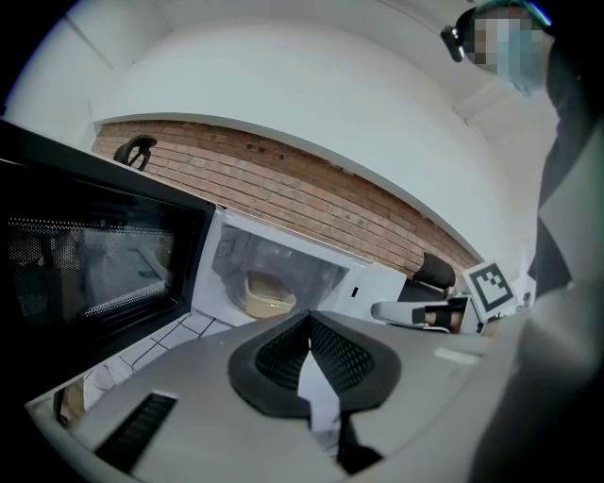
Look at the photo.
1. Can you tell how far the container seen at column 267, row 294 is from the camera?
The distance from the camera to the container seen at column 267, row 294 comes out to 30.2cm.
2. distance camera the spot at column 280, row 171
Relative to the camera, the spot at column 280, row 171 sits at a depth of 70.3cm.
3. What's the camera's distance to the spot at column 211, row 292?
The camera is separated from the spot at column 211, row 292 by 27.9cm.
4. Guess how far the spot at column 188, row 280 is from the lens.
In camera coordinates, the spot at column 188, row 280 has a depth of 22.3cm.
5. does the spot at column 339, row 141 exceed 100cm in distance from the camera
No.
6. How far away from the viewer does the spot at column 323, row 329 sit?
The estimated depth of the spot at column 323, row 329 from the camera is 8.5cm.
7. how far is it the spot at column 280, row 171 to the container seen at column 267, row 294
In the real scene, the spot at column 280, row 171 and the container seen at column 267, row 294 are separated by 63.4cm, point to point.
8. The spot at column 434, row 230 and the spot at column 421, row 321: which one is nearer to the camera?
Comparing the spot at column 434, row 230 and the spot at column 421, row 321, the smaller distance from the camera belongs to the spot at column 421, row 321.
